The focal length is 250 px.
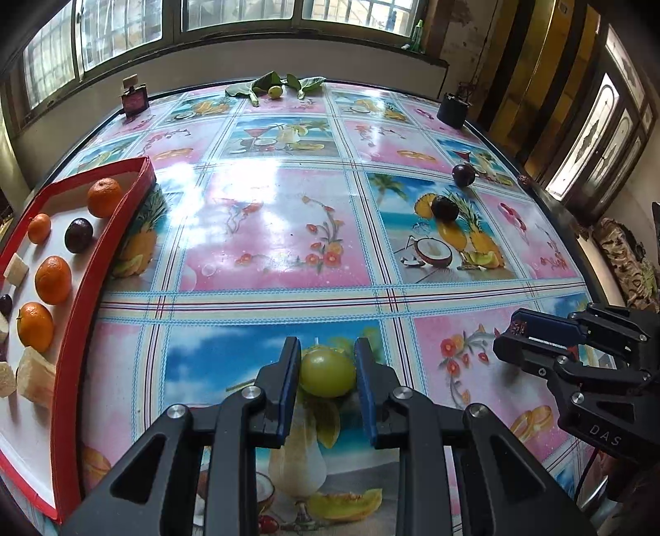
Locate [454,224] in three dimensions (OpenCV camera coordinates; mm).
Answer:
(118, -50, 211)

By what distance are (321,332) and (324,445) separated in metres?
0.062

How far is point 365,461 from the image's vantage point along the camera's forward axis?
0.103 m

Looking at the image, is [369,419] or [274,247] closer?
[369,419]

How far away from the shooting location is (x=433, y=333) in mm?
148

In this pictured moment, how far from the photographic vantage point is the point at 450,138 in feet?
1.131

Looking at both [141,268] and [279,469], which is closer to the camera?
[279,469]

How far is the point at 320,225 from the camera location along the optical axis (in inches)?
7.27

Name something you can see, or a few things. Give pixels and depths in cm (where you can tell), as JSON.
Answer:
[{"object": "red tray", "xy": [107, 255]}, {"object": "tabletop", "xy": [267, 231], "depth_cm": 17.6}, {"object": "dark plum", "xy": [78, 235]}, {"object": "green grape", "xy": [327, 377], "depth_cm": 10.5}]

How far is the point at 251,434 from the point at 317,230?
144mm

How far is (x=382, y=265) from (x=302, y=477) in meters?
0.139

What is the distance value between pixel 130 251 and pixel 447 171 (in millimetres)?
338

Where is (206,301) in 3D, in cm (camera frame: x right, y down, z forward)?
(-7.2, 1.3, 14.0)

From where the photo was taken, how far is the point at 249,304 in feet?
0.470

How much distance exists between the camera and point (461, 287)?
171 mm

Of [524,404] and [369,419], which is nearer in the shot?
[369,419]

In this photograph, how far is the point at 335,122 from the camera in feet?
0.994

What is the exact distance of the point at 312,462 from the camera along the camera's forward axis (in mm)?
100
